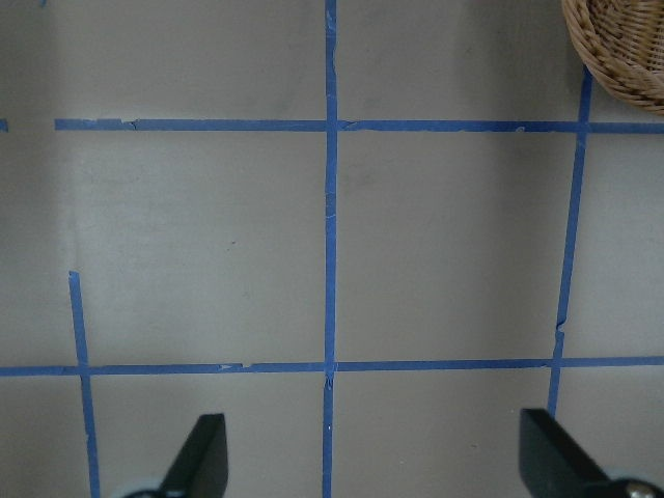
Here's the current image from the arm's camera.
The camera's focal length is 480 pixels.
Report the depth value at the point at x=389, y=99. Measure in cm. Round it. 44 cm
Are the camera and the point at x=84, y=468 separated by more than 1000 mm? no
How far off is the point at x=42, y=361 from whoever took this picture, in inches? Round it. 19 in
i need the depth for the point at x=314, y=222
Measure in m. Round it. 0.46 m
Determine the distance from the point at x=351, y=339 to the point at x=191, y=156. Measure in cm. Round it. 24 cm
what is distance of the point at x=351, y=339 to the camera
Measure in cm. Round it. 49 cm
